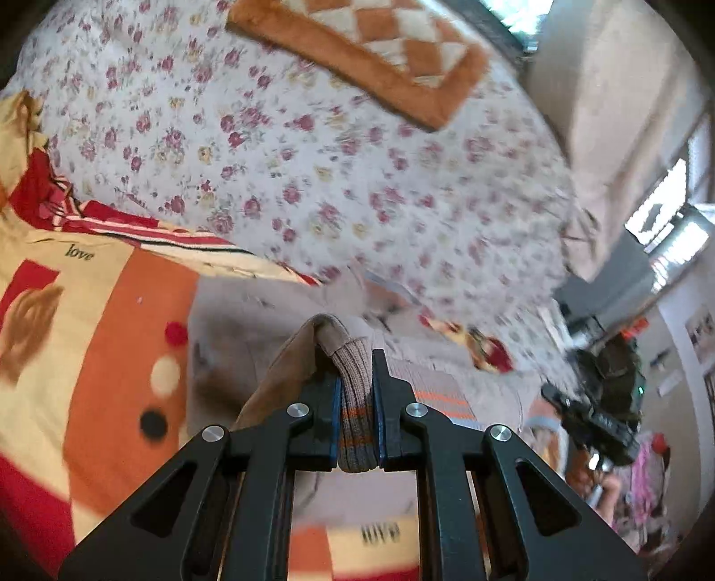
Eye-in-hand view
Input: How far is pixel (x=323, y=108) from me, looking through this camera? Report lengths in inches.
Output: approximately 13.1 in
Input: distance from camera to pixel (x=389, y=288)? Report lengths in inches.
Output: approximately 17.8 in
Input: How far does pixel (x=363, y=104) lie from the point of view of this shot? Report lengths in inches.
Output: approximately 13.5 in
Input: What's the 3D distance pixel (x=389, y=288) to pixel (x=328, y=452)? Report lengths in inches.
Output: approximately 15.5 in
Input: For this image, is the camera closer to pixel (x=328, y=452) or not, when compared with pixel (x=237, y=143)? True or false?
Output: true
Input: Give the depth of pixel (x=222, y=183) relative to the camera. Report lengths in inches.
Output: approximately 12.7 in
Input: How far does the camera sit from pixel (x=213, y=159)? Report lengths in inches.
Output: approximately 12.0 in
